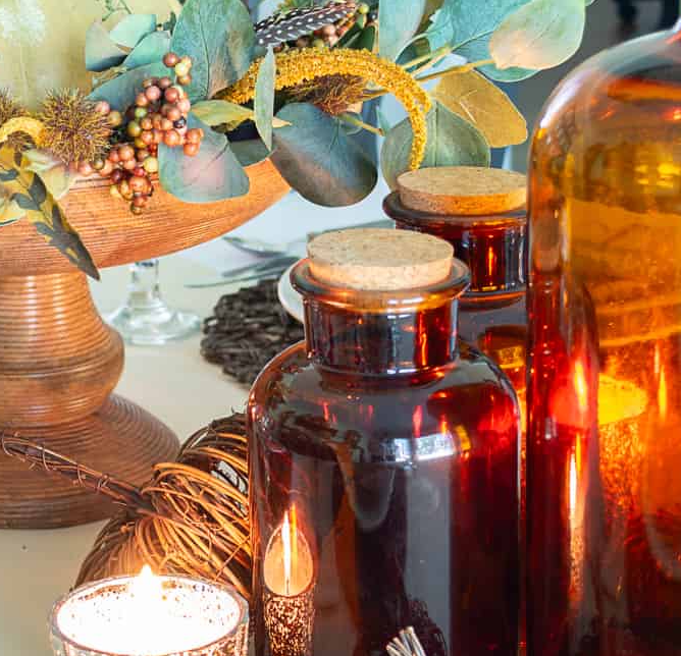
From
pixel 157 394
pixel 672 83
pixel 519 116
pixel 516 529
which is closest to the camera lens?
pixel 672 83

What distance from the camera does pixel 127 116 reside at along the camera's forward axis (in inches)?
23.3

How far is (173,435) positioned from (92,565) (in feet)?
0.75

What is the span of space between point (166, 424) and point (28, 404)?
0.35 feet

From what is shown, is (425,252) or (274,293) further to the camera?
(274,293)

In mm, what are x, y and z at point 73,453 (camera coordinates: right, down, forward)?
(-134, 63, 796)

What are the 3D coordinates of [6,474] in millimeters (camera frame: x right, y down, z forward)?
(-163, 71, 773)

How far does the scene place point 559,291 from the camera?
0.48m

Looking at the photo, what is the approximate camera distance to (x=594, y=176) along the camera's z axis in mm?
462

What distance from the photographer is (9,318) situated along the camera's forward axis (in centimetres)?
80

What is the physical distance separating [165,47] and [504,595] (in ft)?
0.77

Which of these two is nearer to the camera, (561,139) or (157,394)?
(561,139)

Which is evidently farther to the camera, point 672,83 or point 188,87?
point 188,87

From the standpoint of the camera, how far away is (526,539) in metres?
0.53

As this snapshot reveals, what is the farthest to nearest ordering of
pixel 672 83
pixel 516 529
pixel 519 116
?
pixel 519 116 > pixel 516 529 > pixel 672 83

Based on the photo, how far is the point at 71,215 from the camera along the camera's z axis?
67 cm

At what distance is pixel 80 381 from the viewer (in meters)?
0.81

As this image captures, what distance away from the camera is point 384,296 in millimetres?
489

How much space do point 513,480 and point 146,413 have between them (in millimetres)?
376

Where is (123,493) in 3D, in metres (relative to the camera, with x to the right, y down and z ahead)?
(-0.08, 0.06, 0.61)

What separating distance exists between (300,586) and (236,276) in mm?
632

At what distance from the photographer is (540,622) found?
0.52 meters

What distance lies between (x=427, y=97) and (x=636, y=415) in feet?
0.70
